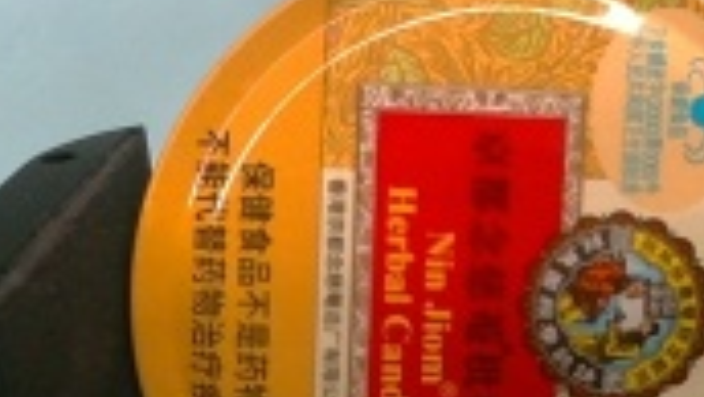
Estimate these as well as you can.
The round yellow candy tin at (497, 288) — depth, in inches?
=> 3.0 in.
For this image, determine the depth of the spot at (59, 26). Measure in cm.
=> Estimated at 14.2 cm.
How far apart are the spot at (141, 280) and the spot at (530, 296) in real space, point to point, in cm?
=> Looks like 3.4 cm.
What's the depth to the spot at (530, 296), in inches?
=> Close to 3.0 in.
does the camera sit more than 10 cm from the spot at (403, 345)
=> no
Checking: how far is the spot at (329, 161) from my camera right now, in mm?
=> I'd say 77 mm.
